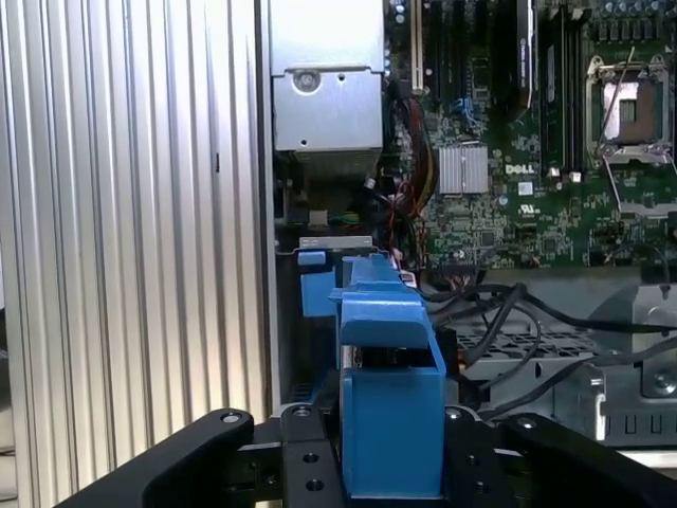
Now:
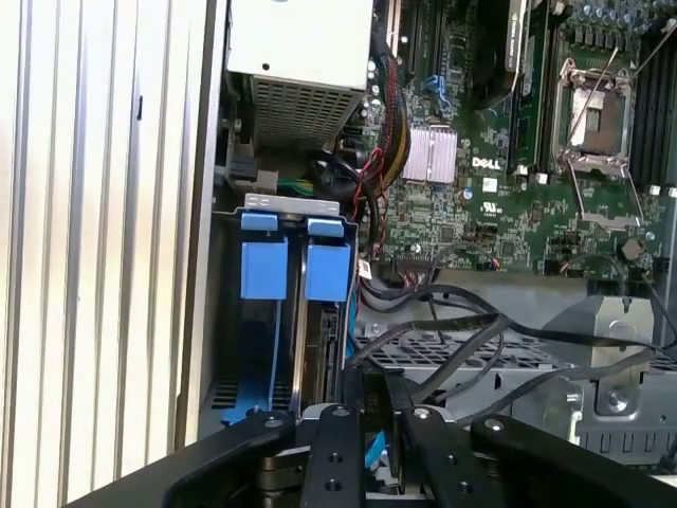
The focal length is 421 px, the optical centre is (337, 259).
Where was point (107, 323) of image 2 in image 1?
[209, 338]
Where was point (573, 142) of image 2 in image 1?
[608, 136]
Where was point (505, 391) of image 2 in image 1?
[544, 378]
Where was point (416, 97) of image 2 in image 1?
[446, 119]
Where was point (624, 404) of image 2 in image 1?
[673, 387]
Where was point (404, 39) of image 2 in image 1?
[428, 71]
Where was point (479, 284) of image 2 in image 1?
[526, 280]
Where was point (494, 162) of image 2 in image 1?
[527, 167]
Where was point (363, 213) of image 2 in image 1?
[404, 230]
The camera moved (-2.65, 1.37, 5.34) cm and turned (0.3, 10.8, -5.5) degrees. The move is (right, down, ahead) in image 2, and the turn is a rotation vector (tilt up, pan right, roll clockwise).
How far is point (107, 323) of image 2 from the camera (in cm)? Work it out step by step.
Same point in image 1: (209, 338)
Lens distortion: small
With the camera's turn undone = (209, 338) rotated by (-0.3, -10.8, 5.5) degrees = (108, 329)
Disparity in y = 329 − 323 = 6 px, too small to triangulate
Depth by eye ≈ 32.5 cm
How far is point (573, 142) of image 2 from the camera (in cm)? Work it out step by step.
Same point in image 1: (608, 136)
Lens distortion: small
With the camera's turn undone = (608, 136) rotated by (-0.3, -10.8, 5.5) degrees = (516, 170)
Disparity in x = 516 − 573 = -57 px
Pixels from centre = 516 − 337 = 179 px
Depth = (focal length × move right − pixels from centre × move ahead) ÷ disparity = (421 × (-2.65) − 179 × 5.34) ÷ (-57) = (-1115.65 − 955.86) ÷ (-57) = -2071.51 ÷ (-57) = 36.3 cm
